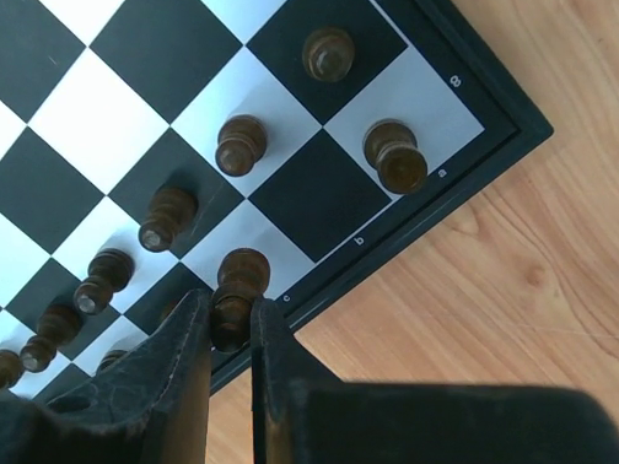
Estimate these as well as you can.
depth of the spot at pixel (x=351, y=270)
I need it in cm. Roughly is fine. 19cm.
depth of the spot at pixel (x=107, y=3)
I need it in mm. 156mm.
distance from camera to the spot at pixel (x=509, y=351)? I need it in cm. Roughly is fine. 23cm.
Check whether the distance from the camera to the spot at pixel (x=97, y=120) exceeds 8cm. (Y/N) Y.
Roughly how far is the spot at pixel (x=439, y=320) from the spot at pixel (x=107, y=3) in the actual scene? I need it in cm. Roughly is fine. 17cm.
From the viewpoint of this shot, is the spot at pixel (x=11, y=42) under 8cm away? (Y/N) N.
